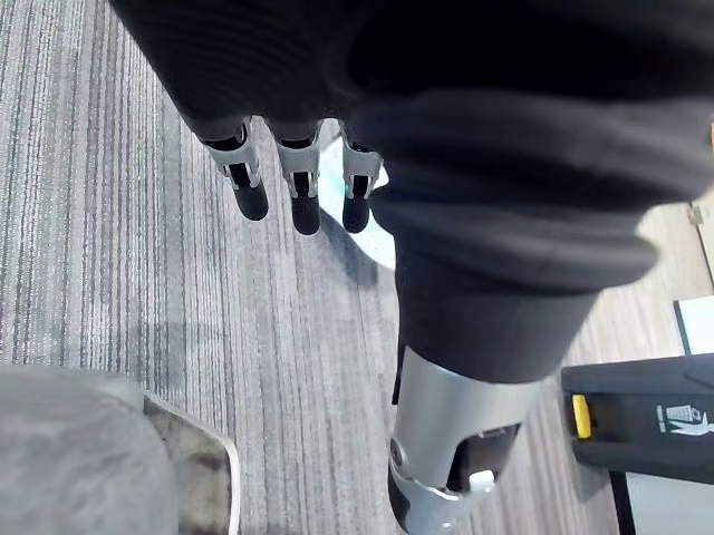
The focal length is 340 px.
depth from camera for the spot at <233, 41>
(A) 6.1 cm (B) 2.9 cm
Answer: (A)
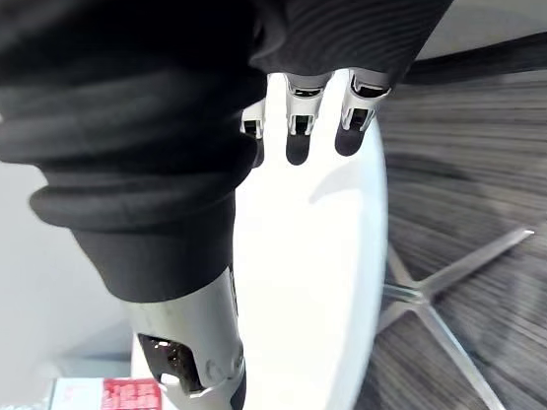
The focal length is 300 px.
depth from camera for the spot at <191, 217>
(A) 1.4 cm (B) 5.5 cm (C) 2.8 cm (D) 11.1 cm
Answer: (B)
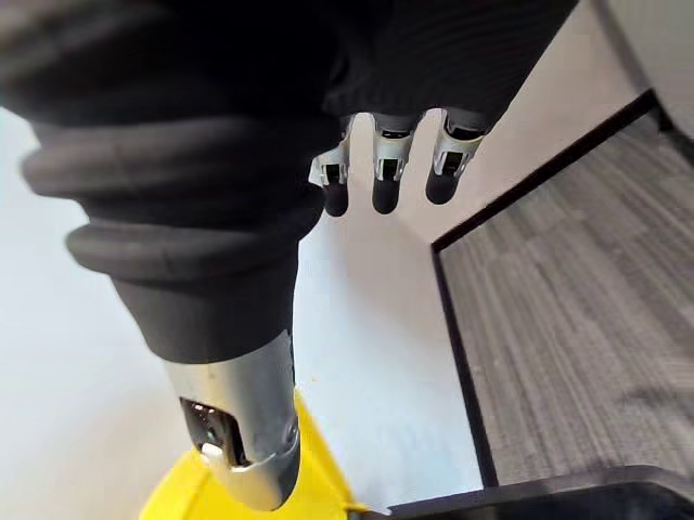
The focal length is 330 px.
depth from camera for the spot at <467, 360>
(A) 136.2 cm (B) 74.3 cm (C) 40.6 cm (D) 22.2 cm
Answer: (B)
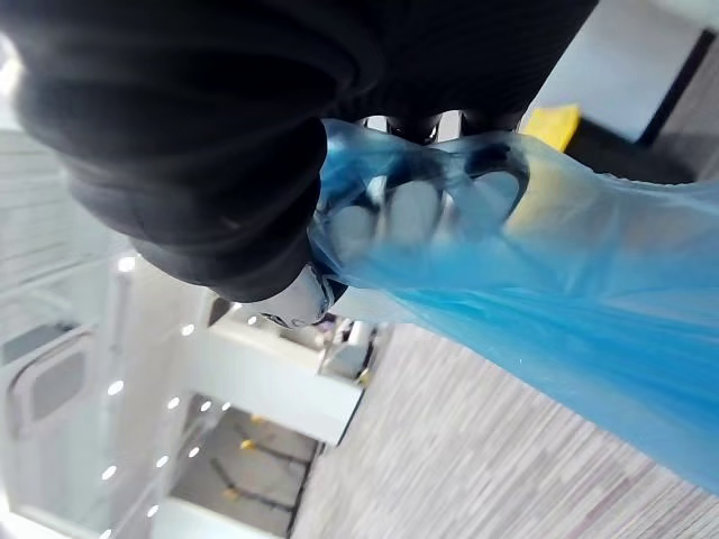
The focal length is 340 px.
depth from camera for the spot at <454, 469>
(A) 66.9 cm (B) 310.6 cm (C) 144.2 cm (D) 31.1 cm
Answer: (C)
